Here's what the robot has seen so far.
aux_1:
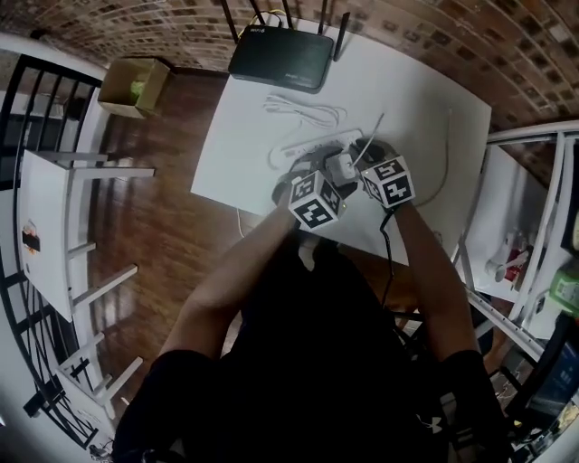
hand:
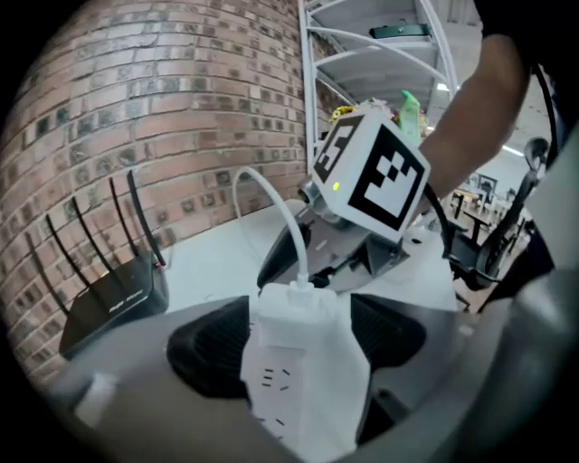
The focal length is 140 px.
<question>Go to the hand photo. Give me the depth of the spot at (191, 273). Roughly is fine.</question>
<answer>about 23 centimeters</answer>
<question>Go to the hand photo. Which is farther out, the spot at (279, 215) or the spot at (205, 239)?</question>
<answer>the spot at (279, 215)</answer>
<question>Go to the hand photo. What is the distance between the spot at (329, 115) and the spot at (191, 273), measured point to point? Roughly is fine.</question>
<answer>about 99 centimeters</answer>
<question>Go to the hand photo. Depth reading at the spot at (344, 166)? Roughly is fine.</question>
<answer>about 8 centimeters</answer>
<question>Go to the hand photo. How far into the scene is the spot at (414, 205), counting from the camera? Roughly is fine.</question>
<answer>about 9 centimeters</answer>
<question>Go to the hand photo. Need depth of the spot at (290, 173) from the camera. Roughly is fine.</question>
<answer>about 59 centimeters</answer>
